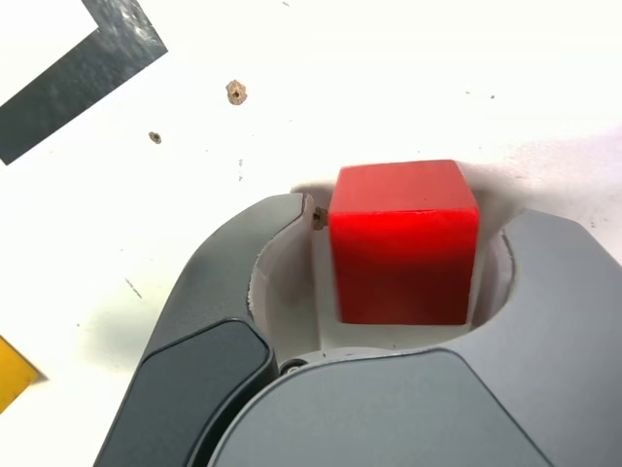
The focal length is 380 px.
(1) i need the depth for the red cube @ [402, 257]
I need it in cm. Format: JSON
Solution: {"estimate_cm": 10.5}
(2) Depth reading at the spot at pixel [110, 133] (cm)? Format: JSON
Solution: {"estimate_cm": 14.9}
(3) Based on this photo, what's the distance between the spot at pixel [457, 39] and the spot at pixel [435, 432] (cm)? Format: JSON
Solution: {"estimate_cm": 10.9}
